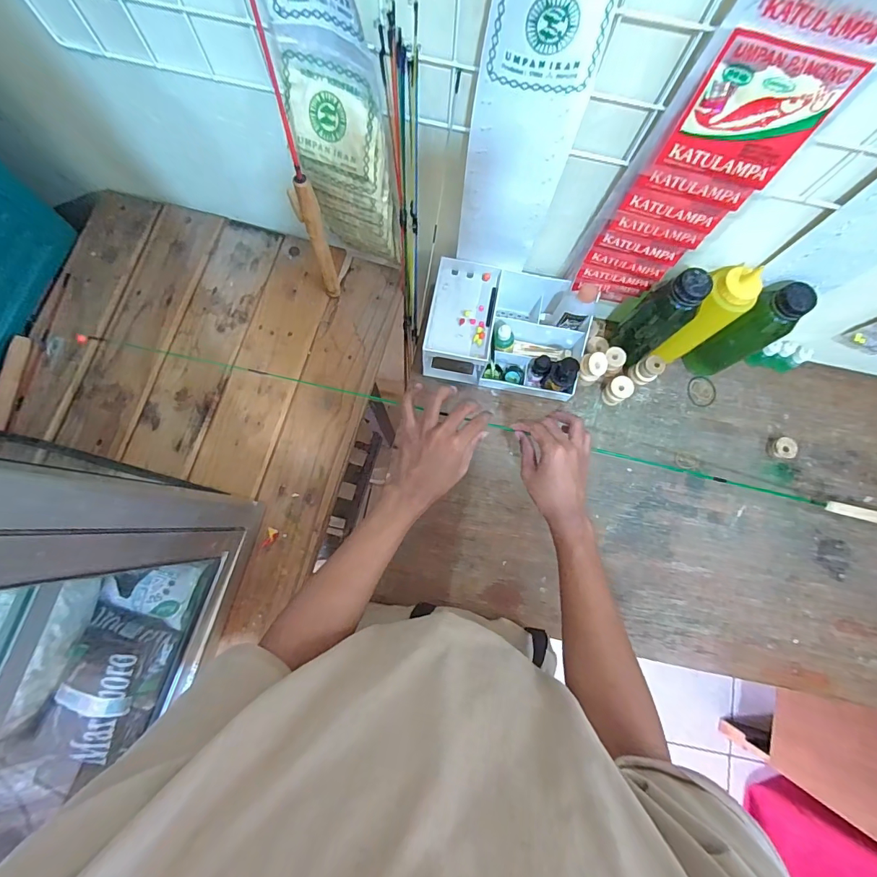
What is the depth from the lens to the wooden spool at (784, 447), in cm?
65.0
